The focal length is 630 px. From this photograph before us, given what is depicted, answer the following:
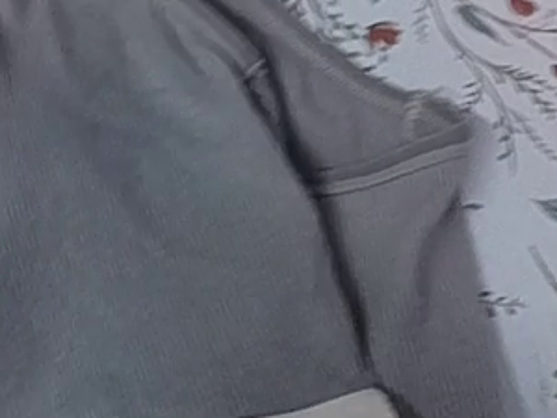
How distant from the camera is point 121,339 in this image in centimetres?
16.7

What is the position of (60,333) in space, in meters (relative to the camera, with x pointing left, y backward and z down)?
(0.061, -0.166, 0.034)

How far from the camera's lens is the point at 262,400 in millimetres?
162

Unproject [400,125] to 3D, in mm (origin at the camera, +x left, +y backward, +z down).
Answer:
(-38, -194, -26)

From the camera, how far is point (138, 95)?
19.7 cm

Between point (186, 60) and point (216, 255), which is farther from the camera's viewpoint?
point (186, 60)

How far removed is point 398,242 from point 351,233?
0.54 inches

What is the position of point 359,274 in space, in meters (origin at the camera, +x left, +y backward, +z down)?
(-0.023, -0.177, 0.018)

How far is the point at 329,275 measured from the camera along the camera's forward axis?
17.5 cm

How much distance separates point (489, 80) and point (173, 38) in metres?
0.105

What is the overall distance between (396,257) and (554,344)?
2.04 inches

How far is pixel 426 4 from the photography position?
21.2 cm

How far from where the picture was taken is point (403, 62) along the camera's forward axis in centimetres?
20.3

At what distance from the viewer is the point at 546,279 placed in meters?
0.170

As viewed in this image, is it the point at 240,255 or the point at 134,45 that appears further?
the point at 134,45

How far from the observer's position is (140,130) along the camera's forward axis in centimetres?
19.2

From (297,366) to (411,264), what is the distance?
0.043m

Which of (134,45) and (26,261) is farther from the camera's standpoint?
(134,45)

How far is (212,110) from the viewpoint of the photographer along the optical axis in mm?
194

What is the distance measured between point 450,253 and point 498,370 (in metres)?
0.036
